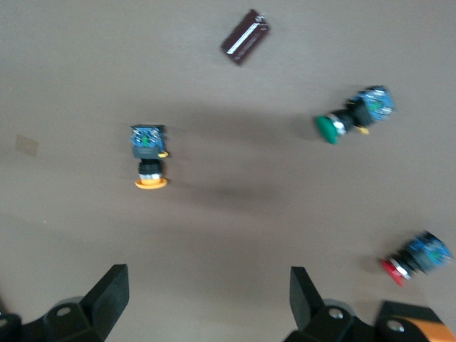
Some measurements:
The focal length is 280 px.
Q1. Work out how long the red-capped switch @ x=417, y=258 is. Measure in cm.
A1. Around 7.9 cm long.

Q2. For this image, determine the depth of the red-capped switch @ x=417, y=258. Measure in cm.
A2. I'd estimate 36.5 cm.

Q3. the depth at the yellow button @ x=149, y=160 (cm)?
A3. The yellow button @ x=149, y=160 sits about 34.6 cm away.

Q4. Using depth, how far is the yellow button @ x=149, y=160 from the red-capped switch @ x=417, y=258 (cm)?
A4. roughly 37.6 cm

